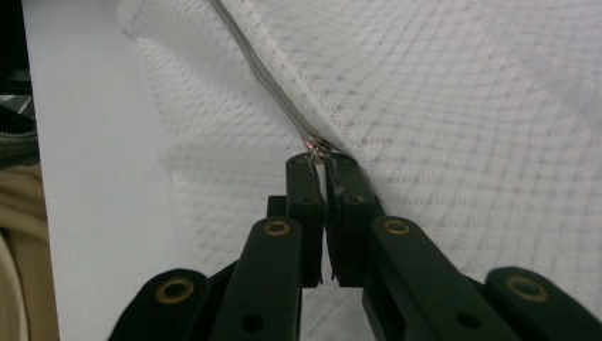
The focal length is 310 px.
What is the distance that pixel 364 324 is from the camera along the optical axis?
114 mm

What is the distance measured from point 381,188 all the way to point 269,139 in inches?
2.20

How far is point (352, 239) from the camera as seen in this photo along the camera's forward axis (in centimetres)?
7.7

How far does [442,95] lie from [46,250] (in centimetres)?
28.5

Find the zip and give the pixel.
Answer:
(263, 78)

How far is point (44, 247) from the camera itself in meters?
0.230

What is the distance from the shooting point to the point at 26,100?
127.1 centimetres

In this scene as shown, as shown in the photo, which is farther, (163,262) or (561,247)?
(163,262)

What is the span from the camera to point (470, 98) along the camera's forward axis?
0.422 feet

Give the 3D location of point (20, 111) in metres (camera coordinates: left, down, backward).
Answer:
(1.157, -0.242, -1.267)

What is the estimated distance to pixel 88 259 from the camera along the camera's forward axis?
16.0 cm

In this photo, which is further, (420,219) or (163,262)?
(163,262)

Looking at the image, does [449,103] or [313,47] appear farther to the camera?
[313,47]

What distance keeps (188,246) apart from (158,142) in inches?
2.52

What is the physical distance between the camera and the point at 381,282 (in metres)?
0.070

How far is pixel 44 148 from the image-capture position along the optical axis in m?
0.202

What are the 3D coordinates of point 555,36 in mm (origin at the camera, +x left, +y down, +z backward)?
(-105, -55, -126)

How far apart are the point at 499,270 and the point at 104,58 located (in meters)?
0.254
